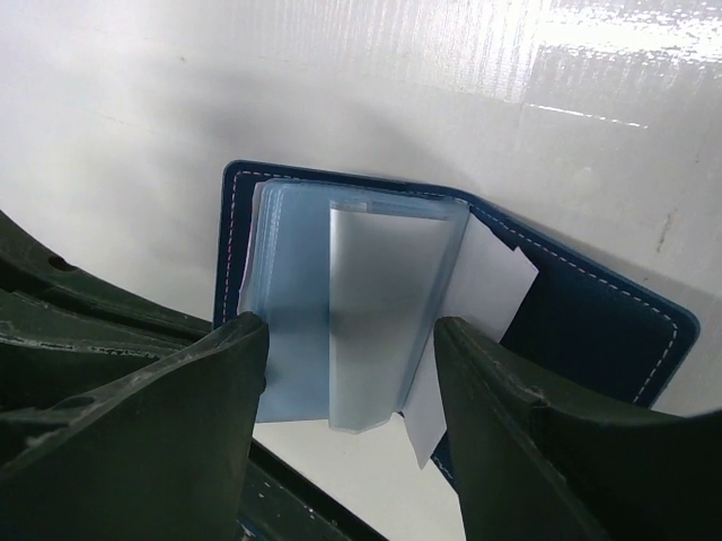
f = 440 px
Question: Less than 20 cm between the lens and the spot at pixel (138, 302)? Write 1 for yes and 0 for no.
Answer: 1

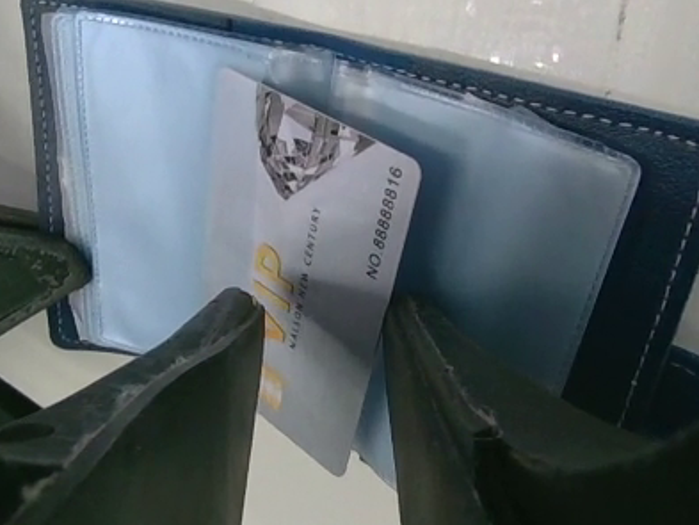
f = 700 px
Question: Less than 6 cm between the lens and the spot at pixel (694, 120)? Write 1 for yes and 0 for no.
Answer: 0

